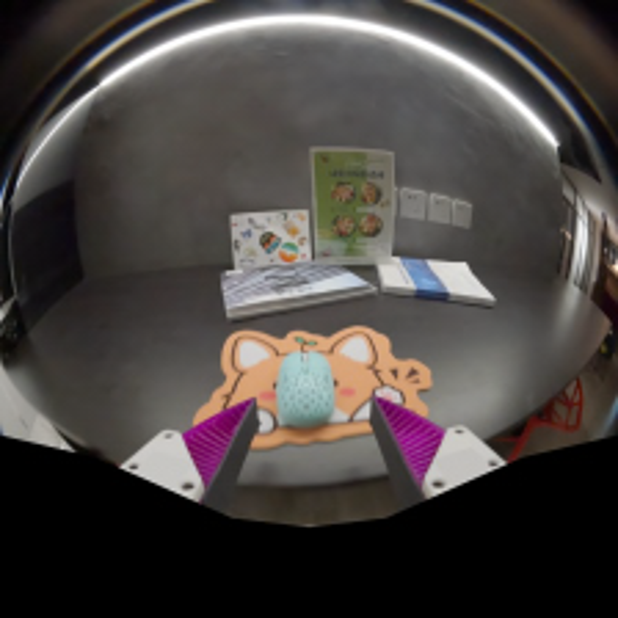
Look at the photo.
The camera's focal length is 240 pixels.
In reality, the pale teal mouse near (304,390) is 54 millimeters wide.
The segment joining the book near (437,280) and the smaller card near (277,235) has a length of 428 millimeters.
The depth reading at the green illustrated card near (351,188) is 542 millimeters.
